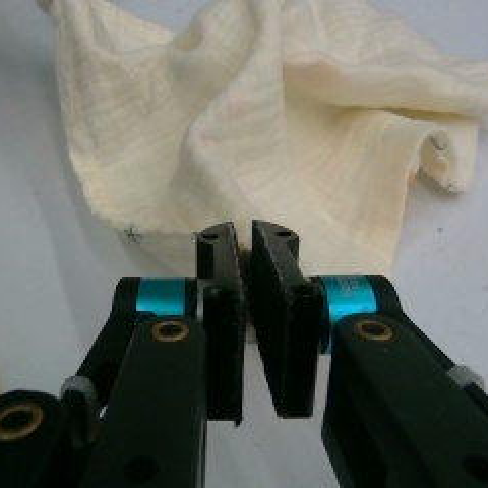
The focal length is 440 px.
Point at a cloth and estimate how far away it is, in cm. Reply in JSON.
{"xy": [271, 116], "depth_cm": 18.1}
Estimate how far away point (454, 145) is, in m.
0.202
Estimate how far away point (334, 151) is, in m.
0.216
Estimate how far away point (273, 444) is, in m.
0.154
